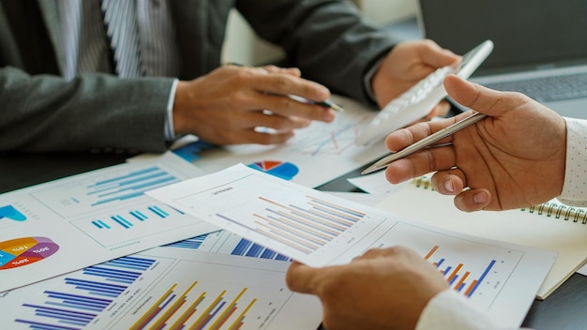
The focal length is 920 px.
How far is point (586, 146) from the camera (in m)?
0.81
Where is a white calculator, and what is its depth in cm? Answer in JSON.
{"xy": [421, 97], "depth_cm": 98.0}
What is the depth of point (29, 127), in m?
0.97
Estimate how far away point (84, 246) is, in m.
0.80
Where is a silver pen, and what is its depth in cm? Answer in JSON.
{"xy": [425, 142], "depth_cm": 79.6}
